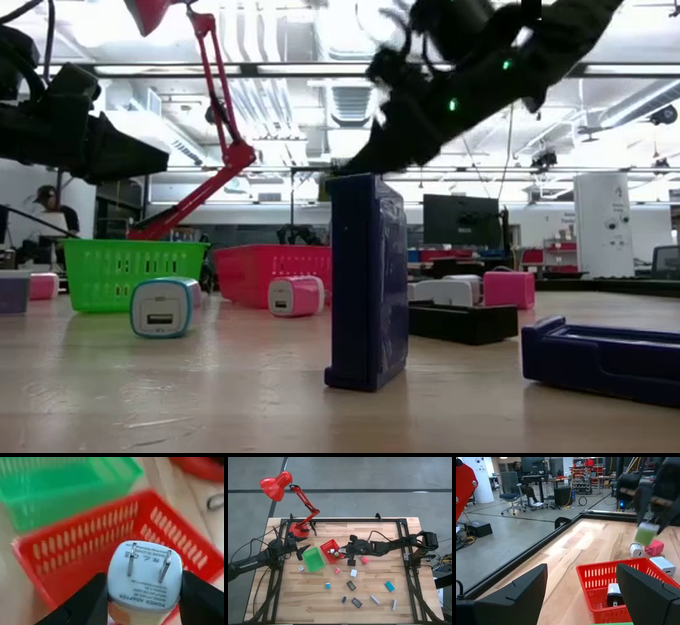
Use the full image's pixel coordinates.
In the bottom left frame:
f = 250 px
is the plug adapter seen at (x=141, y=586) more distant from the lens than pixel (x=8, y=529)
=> No
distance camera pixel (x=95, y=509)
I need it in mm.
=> 226 millimeters
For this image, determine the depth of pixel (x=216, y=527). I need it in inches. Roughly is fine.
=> 13 inches
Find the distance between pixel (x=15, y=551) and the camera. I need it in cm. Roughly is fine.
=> 18 centimeters
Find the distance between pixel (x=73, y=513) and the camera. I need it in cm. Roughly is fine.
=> 27 centimeters
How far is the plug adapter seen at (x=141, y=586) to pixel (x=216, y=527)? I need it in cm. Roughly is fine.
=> 27 centimeters
